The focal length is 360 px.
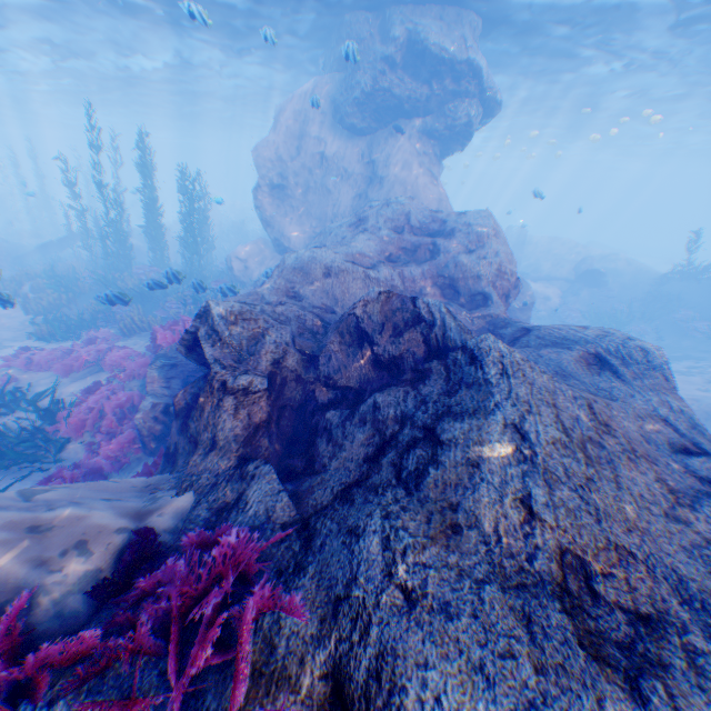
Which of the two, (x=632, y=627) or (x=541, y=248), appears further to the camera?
(x=541, y=248)

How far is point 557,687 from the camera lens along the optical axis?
2.00 meters

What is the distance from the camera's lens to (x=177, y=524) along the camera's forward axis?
3516mm

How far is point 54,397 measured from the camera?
354 inches

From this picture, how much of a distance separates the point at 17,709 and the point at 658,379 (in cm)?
764

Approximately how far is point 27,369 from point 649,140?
55829 millimetres

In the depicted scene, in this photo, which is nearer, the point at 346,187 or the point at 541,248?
the point at 346,187

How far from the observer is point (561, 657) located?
2.15m

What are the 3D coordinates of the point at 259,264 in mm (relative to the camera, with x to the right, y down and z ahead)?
(-4870, -4588, 18016)

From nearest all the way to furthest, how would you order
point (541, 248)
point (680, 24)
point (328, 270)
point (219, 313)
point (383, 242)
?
point (219, 313) → point (328, 270) → point (383, 242) → point (680, 24) → point (541, 248)

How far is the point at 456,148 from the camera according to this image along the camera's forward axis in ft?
56.2

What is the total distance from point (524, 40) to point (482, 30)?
7.89 ft

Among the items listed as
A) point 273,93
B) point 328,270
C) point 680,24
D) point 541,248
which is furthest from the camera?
point 541,248

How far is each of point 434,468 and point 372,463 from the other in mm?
745

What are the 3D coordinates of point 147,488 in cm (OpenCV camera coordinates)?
(-265, 169, 452)

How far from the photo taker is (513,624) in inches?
87.8

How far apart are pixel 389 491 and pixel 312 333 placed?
366cm

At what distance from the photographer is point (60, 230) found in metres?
33.3

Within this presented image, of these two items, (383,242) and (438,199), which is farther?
(438,199)

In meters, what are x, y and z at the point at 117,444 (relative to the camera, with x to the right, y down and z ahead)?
(-5.15, 1.93, 7.69)

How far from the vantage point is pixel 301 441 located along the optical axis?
521 centimetres

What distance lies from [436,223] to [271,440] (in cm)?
971

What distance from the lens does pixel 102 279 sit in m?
16.8
